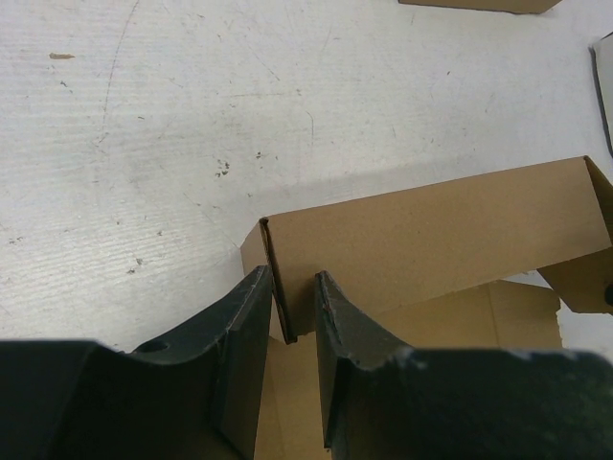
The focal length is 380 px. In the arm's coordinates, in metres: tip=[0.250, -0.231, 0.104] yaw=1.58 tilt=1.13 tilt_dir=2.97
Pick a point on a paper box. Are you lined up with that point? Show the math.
Paper box: pixel (420, 256)
Where the gripper would land if lowered straight down: (287, 278)
Gap right in the image ≈ 0.059 m
Gap up in the image ≈ 0.012 m
Image right, in the arm's axes = (cos(yaw), sin(yaw)) = (cos(1.58), sin(1.58)) = (-0.009, 1.000)
Image up, in the arm's axes = (-sin(yaw), cos(yaw)) = (-1.000, -0.009)
Move = gap right * image right + gap up * image up = 0.059 * (-0.009, 1.000) + 0.012 * (-1.000, -0.009) = (-0.013, 0.059) m
New position = tip + move = (0.250, -0.231) + (-0.013, 0.059) = (0.237, -0.172) m
Distance to move = sqrt((-0.013)^2 + 0.059^2) = 0.060 m
Lined up (within 0.02 m)? 0.060 >= 0.02, so no
